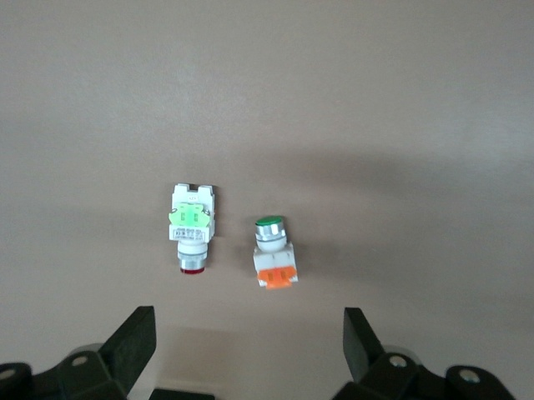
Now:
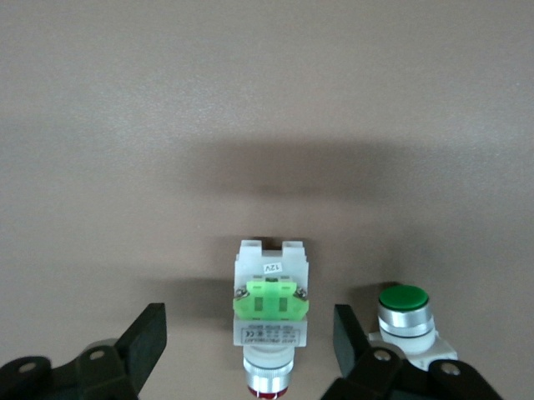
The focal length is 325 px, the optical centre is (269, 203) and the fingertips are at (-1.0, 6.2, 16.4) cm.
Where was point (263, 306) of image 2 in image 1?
[185, 218]
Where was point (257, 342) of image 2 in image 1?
[182, 238]
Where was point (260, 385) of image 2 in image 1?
[186, 265]
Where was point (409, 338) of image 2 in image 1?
[269, 242]
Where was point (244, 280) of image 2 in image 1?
[175, 203]
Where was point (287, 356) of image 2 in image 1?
[200, 248]
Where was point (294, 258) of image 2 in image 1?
[204, 193]
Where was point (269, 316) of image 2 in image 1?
[188, 223]
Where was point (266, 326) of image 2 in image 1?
[186, 229]
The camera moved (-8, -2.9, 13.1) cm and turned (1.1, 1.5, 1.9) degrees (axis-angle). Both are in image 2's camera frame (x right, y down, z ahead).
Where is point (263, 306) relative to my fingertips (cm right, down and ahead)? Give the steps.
Same point in image 1: (185, 218)
Lens distortion: small
Without the rotation = (185, 218) rotated by (-1.1, -1.5, -1.9) degrees = (176, 227)
Shift in x = 176 - 263 = -87 px
Pixels from centre = 176 - 269 = -93 px
Depth = (focal length · move right - pixels from centre · move ahead) / shift = (325 · (-8) - (-93) · 13.1) / (-87) = (-2600 - (-1218.3)) / (-87) = -1381.7 / (-87) = 15.9 cm
Right of the camera = (x - centre x) · depth / focal length = (263 - 269) · 15.9 / 325 = -0.3 cm
Down from the camera = (y - centre y) · depth / focal length = (306 - 203) · 15.9 / 325 = 5.0 cm
From the fingertips = (right, down, depth) - fingertips = (-0.3, 5.0, 15.9) - (-1.0, 6.2, 16.4) = (0.7, -1.2, -0.5) cm
Would closing now pinch that exact spot? maybe
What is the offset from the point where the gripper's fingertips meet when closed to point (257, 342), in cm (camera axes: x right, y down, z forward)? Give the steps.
Same point in image 1: (182, 238)
Lens distortion: small
Without the rotation = (182, 238) rotated by (-1.1, -1.5, -1.9) degrees = (174, 248)
Shift in y = 248 - 342 = -94 px
Pixels from centre = 248 - 203 = 45 px
Depth = (focal length · move down - pixels from centre · move ahead) / shift = (325 · (-2.9) - 45 · 13.1) / (-94) = (-942.5 - 589.5) / (-94) = -1532 / (-94) = 16.3 cm
Right of the camera = (x - centre x) · depth / focal length = (257 - 269) · 16.3 / 325 = -0.6 cm
Down from the camera = (y - centre y) · depth / focal length = (342 - 203) · 16.3 / 325 = 7.0 cm
From the fingertips = (right, down, depth) - fingertips = (-0.6, 7.0, 16.3) - (-1.0, 6.2, 16.4) = (0.4, 0.8, -0.1) cm
Would closing now pinch that exact spot? yes
